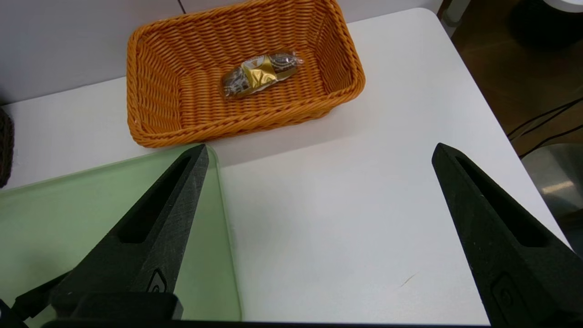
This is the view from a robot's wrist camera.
**I want to know how far point (99, 200) is from the camera. Report lengths in millimetres. No need to be exact.**
415

**distance camera the tabletop at (355, 218)
Report lengths in millimetres. No need to be exact.**
389

**Less than 650 mm from the camera: is that where point (416, 315) is? Yes or no?**
yes

**Between point (218, 15) and point (561, 76), how much farther out is the latter? Report lengths in millimetres. No need to be exact.**
849

**Compute the depth of point (214, 211) in camera coordinates. Report lengths in millimetres. No need to be exact.**
401

**Tell me the distance from the viewpoint to point (484, 143). Report lengths in millimetres. No need to be exact.**
419

